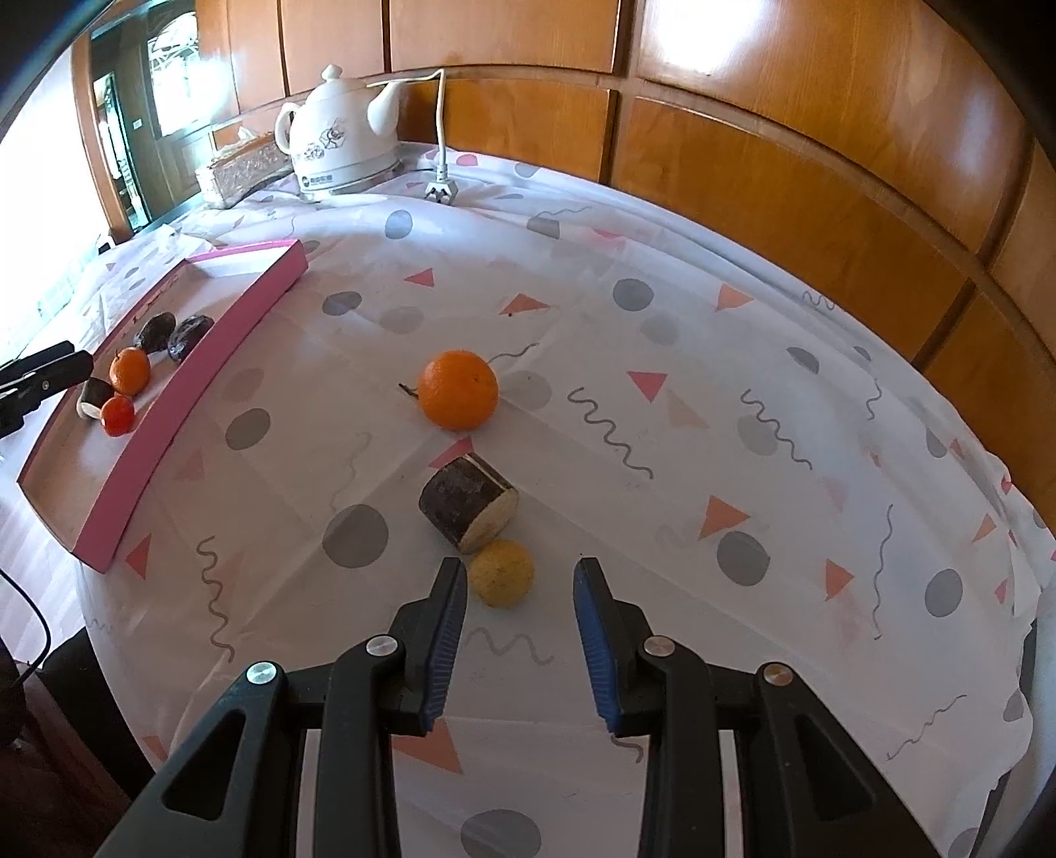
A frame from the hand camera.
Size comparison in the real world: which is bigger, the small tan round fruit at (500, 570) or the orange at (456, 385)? orange
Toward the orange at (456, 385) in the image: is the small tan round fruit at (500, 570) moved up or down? up
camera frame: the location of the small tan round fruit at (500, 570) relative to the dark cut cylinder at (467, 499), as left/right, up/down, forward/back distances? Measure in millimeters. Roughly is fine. right 13 / down 27 / back 3
